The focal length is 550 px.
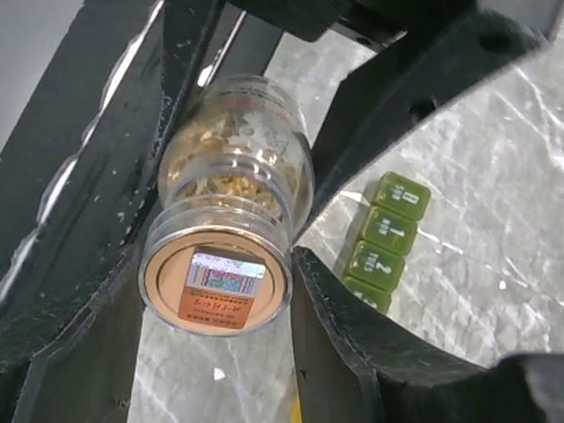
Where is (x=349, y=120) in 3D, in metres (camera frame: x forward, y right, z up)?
(0.185, 0.022, 0.031)

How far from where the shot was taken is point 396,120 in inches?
6.62

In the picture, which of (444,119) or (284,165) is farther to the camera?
(444,119)

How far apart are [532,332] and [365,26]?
0.360m

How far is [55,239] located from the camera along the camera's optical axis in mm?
402

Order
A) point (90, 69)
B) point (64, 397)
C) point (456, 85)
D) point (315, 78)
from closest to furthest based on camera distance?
1. point (64, 397)
2. point (456, 85)
3. point (90, 69)
4. point (315, 78)

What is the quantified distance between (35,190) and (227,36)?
19.8cm

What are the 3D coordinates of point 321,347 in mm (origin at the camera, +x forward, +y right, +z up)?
(96, 7, -24)

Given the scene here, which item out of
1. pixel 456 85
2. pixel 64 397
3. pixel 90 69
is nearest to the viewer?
pixel 64 397

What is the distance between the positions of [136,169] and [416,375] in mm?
378

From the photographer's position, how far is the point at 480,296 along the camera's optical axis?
1.519 feet

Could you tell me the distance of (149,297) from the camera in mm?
139

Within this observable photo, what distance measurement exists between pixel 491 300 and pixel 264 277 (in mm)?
376

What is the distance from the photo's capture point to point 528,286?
47.2 centimetres

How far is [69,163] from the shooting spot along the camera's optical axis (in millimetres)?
408

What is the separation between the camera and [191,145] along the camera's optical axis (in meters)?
0.162

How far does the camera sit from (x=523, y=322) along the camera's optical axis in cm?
46.8

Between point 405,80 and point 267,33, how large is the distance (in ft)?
1.049

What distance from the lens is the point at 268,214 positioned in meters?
0.143

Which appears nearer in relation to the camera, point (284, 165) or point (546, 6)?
point (546, 6)

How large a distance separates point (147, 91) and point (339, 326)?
1.215ft

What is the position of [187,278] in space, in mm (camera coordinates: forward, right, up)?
(136, -24, -17)
